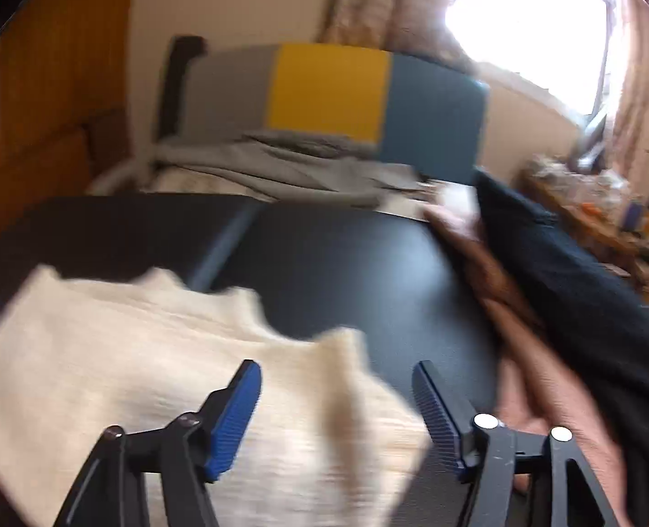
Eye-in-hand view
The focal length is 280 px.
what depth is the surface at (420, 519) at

about 12.7 centimetres

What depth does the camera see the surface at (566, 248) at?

about 25.6 centimetres

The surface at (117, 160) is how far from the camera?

about 109.1 centimetres

